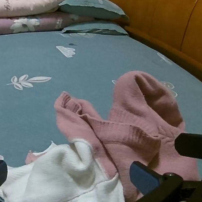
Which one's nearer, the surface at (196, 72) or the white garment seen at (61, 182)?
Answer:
white garment seen at (61, 182)
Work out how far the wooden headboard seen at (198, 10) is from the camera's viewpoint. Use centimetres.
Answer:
74.5
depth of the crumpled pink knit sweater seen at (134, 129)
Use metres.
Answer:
0.202
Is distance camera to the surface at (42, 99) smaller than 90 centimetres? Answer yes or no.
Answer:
yes
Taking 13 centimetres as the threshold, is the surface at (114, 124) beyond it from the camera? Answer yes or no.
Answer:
yes
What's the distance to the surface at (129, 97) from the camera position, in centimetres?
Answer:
24.5
